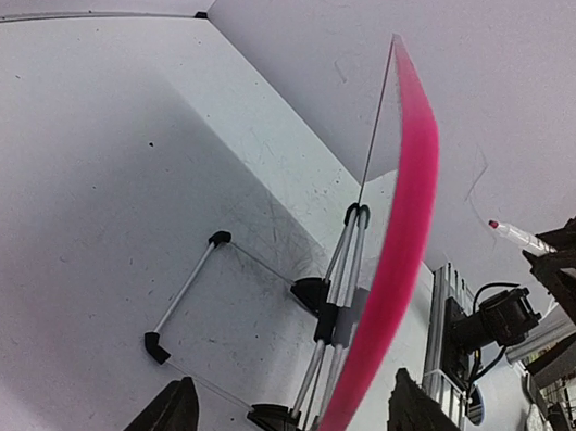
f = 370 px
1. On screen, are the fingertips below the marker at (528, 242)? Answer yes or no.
Yes.
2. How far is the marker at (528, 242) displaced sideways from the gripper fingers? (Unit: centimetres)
13.2 cm to the right, roughly.
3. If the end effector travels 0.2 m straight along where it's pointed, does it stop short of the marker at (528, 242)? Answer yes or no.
no
